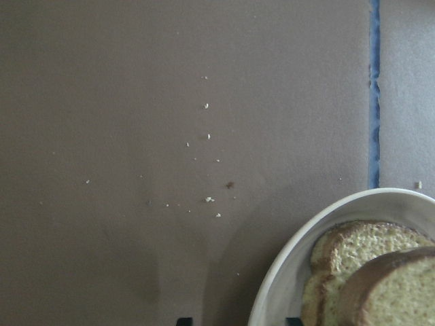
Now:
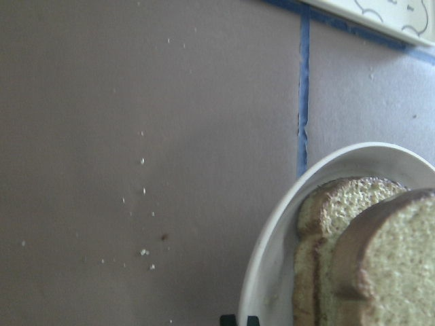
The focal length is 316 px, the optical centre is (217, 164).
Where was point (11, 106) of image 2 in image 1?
[75, 41]
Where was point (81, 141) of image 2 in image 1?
[145, 81]
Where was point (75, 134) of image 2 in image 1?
[139, 73]
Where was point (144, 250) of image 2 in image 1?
[209, 200]
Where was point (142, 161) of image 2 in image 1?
[206, 105]
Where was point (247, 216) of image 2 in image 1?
[316, 171]
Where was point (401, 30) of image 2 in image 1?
out of view
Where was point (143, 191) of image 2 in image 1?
[208, 137]
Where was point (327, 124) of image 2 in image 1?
[401, 76]
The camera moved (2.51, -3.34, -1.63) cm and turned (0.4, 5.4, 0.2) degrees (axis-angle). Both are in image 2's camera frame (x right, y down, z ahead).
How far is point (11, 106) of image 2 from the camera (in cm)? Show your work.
Match in image 1: (75, 41)
Lens distortion: small
With the camera's turn undone = (75, 41) rotated by (-0.4, -5.4, -0.2) degrees = (38, 38)
Shift in y = 38 − 106 = -68 px
Pixels from centre = 38 − 164 = -126 px
Depth = (focal length × move down − pixels from centre × move ahead) / shift = (316 × (-3.34) − (-126) × (-1.63)) / (-68) = (-1055.44 − 205.38) / (-68) = -1260.82 / (-68) = 18.5 cm
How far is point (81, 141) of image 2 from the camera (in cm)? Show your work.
Match in image 1: (145, 81)
Lens distortion: small
With the camera's turn undone = (145, 81) rotated by (-0.4, -5.4, -0.2) degrees = (113, 81)
Shift in y = 81 − 141 = -60 px
Pixels from centre = 81 − 164 = -83 px
Depth = (focal length × move down − pixels from centre × move ahead) / shift = (316 × (-3.34) − (-83) × (-1.63)) / (-60) = (-1055.44 − 135.29) / (-60) = -1190.73 / (-60) = 19.8 cm
